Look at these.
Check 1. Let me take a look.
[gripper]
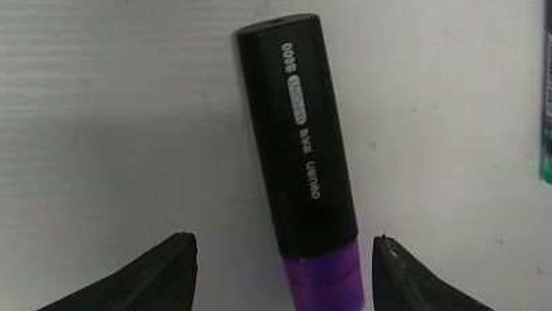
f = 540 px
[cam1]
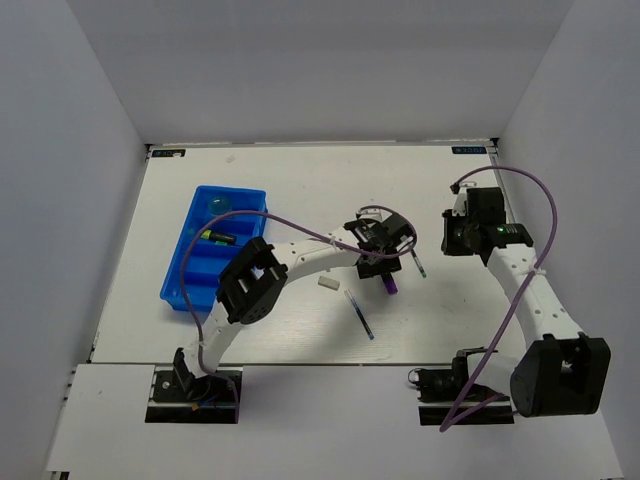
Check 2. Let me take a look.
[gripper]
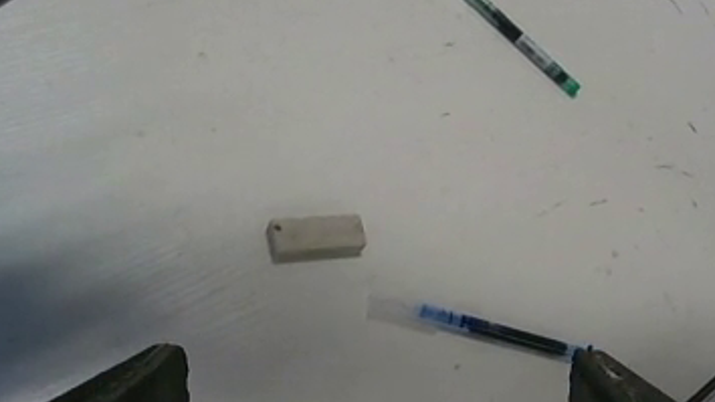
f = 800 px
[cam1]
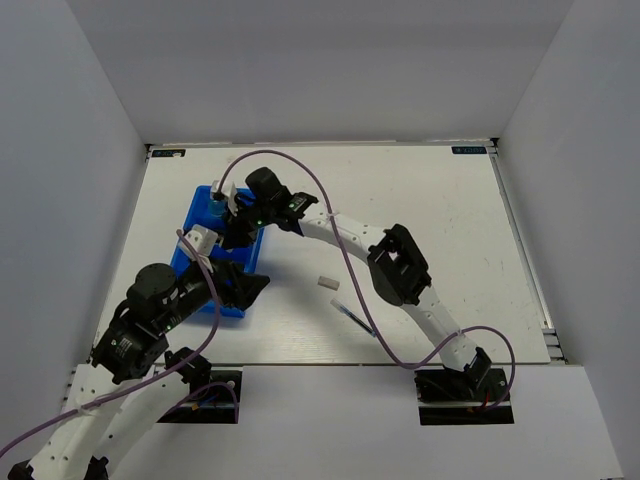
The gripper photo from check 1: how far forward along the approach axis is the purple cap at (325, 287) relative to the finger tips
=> Moving straight along its axis, the tool tip reaches the level of the purple cap at (325, 287) after 7 millimetres.
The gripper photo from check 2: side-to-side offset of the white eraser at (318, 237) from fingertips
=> Centering the tool tip on the white eraser at (318, 237) calls for a sideways translation of 44 millimetres left.
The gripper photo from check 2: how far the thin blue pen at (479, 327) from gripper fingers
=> Measured from the fingertips, the thin blue pen at (479, 327) is 329 millimetres away.
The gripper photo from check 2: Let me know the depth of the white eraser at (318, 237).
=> Looking through the camera, the white eraser at (318, 237) is about 447 millimetres away.
